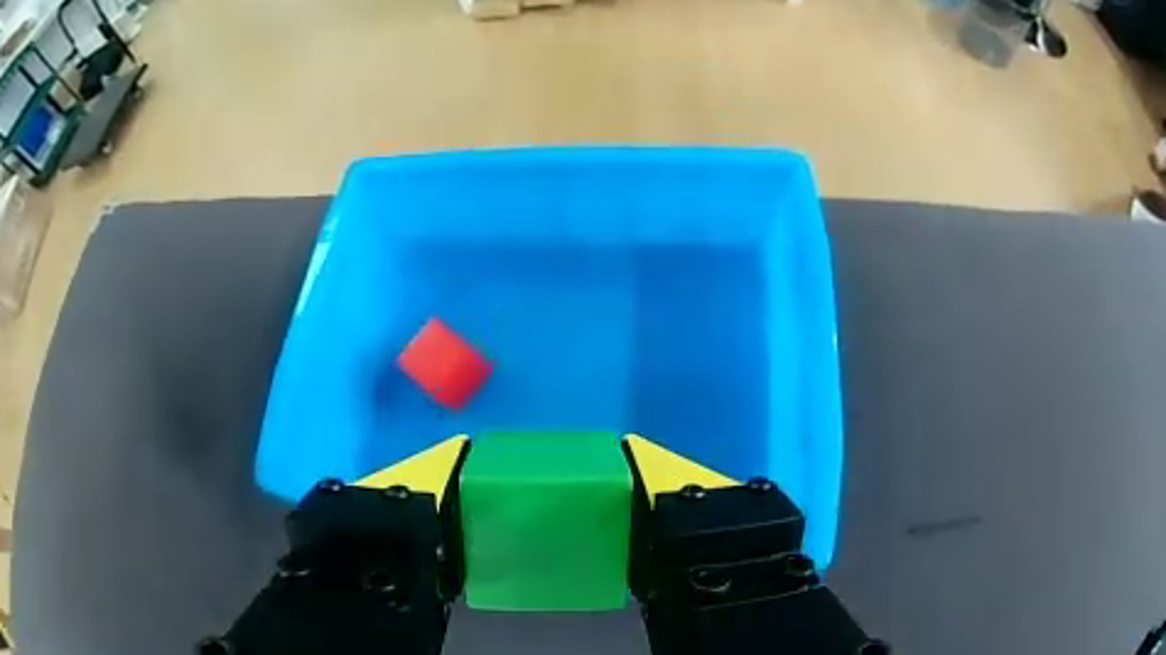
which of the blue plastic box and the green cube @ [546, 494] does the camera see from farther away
The blue plastic box
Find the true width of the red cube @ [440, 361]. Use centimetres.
3.9 centimetres
